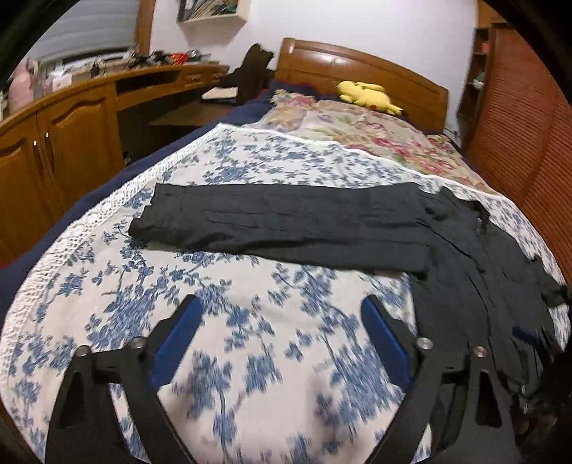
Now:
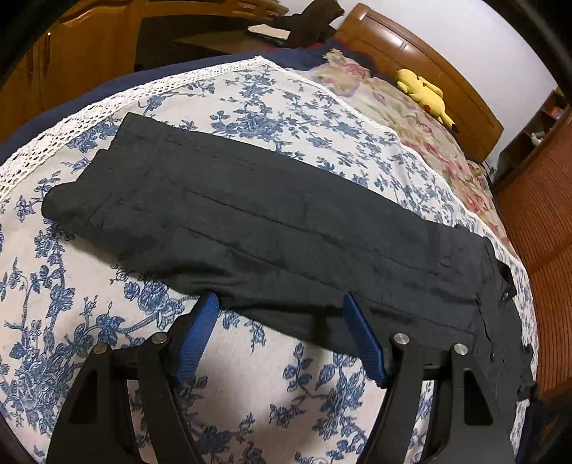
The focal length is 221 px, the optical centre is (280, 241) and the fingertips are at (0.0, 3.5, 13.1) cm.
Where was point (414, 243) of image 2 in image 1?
[346, 202]
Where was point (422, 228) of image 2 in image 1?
[352, 194]
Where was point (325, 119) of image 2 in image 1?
[276, 154]
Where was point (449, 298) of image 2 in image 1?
[388, 225]
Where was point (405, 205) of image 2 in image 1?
[342, 186]
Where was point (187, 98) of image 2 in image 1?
[184, 169]
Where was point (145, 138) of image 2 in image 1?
[171, 194]
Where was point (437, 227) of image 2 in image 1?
[367, 191]
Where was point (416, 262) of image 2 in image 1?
[352, 214]
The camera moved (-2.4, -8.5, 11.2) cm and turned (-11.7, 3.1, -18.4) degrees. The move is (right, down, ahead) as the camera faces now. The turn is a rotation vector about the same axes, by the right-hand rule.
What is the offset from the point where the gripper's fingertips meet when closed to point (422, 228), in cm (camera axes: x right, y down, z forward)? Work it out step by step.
Match in image 1: (352, 194)
Lens distortion: too large to triangulate
Estimated depth ≈ 20.1 cm
Right of the camera ≈ 15.3 cm
Down from the camera ≈ -1.4 cm
From the fingertips = (right, down, depth) − fingertips = (15.3, -1.4, 20.1) − (0.0, 3.5, 13.1) = (15.3, -4.9, 7.0) cm
Between the fingers? no
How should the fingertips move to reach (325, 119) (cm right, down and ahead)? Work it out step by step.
Match in image 1: (276, 154)
Lens distortion: too large to triangulate
Estimated depth ≈ 27.5 cm
Right of the camera ≈ 6.4 cm
Down from the camera ≈ -17.4 cm
From the fingertips = (right, down, depth) − fingertips = (6.4, -17.4, 27.5) − (0.0, 3.5, 13.1) = (6.4, -20.9, 14.4) cm
Between the fingers? no
